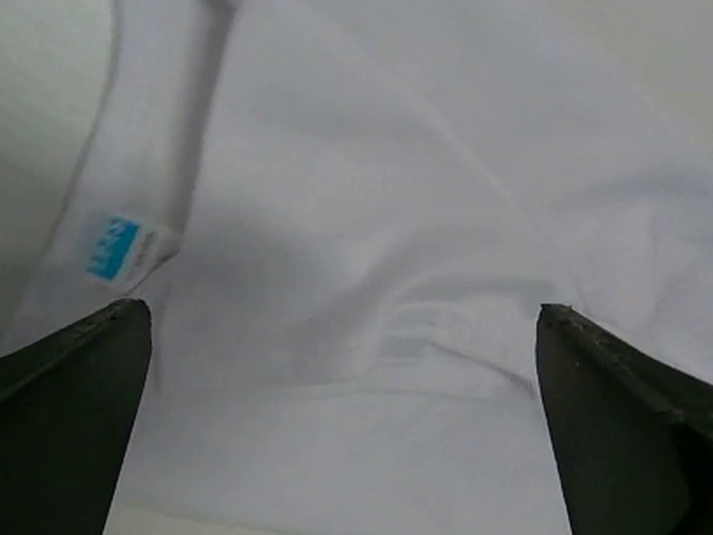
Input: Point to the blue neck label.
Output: (112, 251)
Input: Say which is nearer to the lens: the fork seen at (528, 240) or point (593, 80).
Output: I don't see the fork anywhere in the frame.
